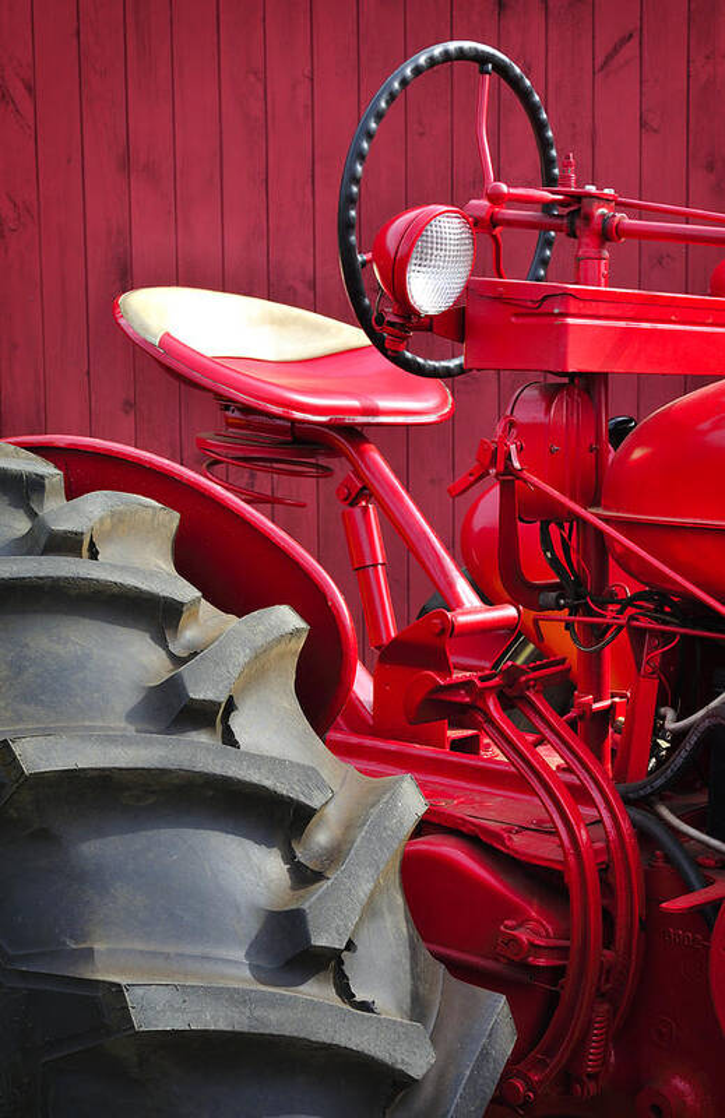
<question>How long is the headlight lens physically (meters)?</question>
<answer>close to 0.12 m</answer>
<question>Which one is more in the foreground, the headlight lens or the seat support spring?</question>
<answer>Going with the headlight lens.</answer>
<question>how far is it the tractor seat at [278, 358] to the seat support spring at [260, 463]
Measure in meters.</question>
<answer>Around 0.16 m, point to point.</answer>
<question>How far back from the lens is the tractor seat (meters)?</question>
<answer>Maybe 2.89 m.</answer>
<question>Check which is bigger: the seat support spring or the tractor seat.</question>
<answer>The tractor seat, in real size.</answer>
